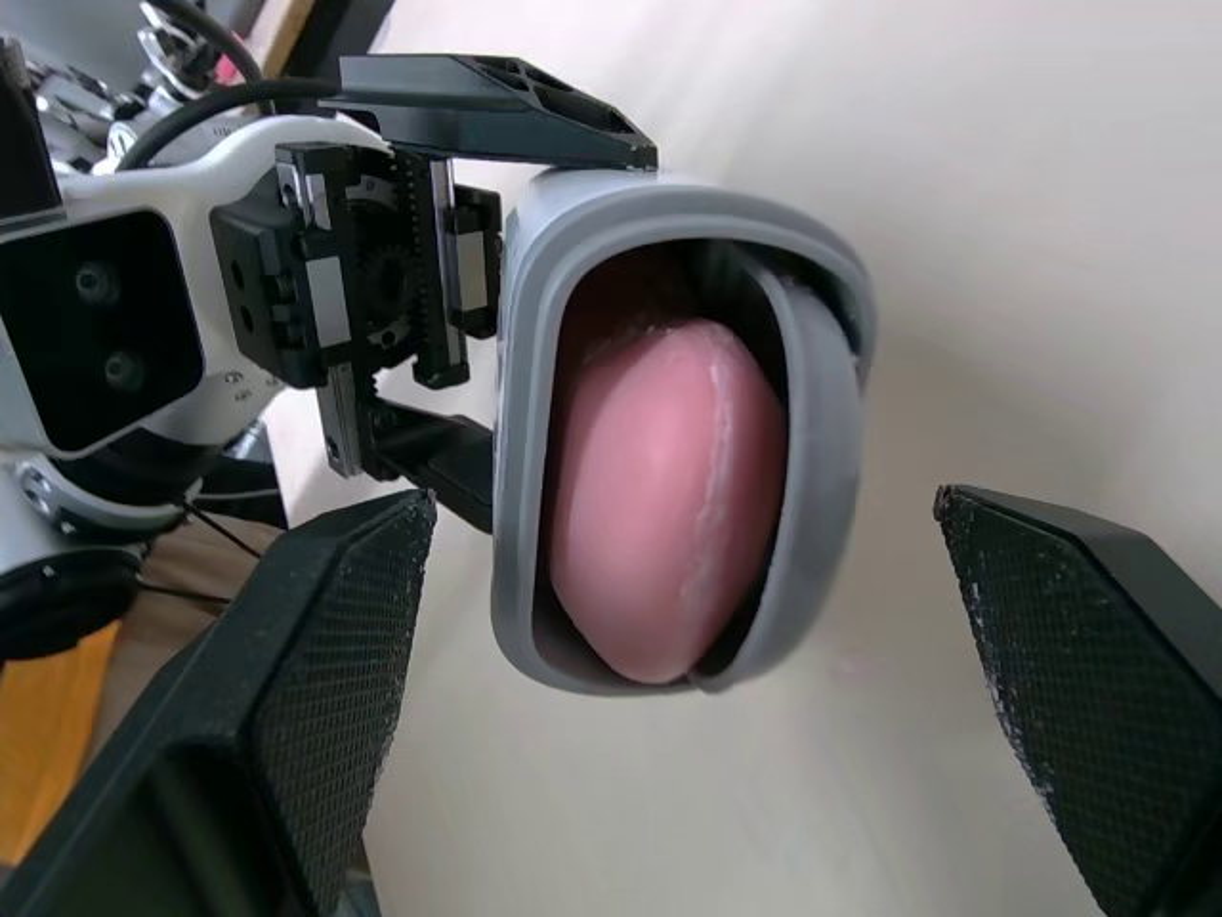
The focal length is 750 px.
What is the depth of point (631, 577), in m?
0.078
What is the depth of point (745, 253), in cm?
8.4
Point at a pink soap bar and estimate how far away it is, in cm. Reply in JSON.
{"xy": [673, 434], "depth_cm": 7.5}
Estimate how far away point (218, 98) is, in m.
0.193
